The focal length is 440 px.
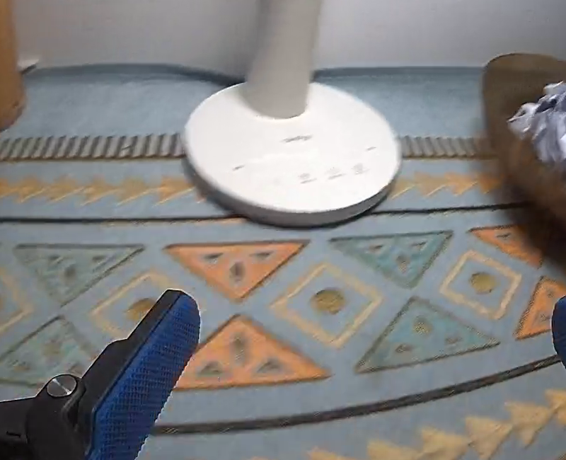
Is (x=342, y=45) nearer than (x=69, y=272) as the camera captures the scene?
No

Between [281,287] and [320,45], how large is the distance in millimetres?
236

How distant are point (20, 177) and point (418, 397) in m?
0.299

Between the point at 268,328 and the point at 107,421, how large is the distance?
0.517 feet

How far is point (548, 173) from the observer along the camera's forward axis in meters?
0.226

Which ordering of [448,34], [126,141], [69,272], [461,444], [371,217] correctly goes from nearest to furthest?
[461,444] < [69,272] < [371,217] < [126,141] < [448,34]

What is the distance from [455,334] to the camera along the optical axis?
0.755 feet

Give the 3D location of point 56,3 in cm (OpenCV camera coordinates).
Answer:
(-21.0, -18.4, 30.8)

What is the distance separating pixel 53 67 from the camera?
35.3 cm

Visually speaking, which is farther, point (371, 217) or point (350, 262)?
point (371, 217)

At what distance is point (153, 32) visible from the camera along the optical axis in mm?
343

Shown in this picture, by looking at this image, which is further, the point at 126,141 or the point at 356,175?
the point at 126,141

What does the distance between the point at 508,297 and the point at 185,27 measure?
1.088 ft

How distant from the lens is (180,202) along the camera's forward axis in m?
0.282

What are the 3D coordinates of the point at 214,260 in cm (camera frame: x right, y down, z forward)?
(-4.0, 1.8, 25.5)

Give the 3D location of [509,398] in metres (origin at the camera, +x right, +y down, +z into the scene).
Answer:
(0.117, 0.097, 0.202)

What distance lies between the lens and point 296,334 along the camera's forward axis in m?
0.227

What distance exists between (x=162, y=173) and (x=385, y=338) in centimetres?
18.5

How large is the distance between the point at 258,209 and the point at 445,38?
0.262 meters

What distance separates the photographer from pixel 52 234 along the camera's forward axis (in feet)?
0.827

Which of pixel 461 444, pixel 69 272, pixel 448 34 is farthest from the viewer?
pixel 448 34

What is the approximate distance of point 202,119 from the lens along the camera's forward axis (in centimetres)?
31.6

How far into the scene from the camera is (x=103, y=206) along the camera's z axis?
0.273 m
